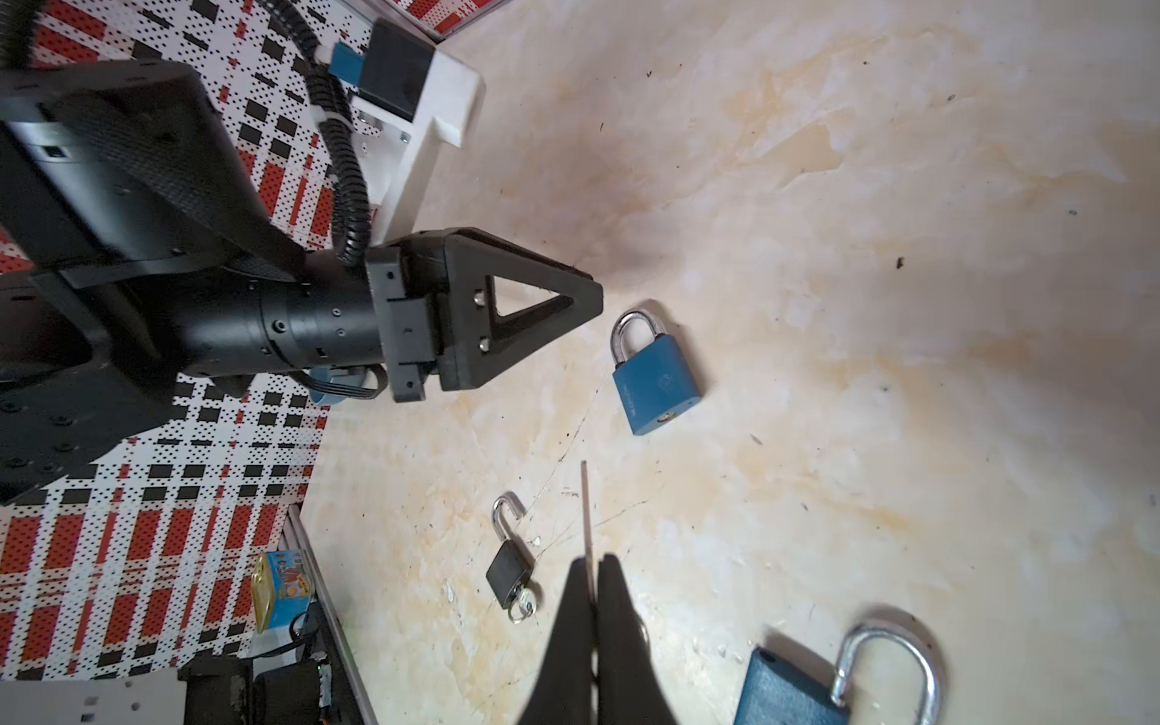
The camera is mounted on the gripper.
Width of the blue padlock at x=654, y=381 please. Give it in cm. -> 4.3 cm
closer to camera: the blue padlock at x=654, y=381 or the dark padlock at x=509, y=572? -> The blue padlock
Now find how far the blue padlock at x=654, y=381 is from the dark padlock at x=509, y=572. Give it in cm. -> 16.7 cm
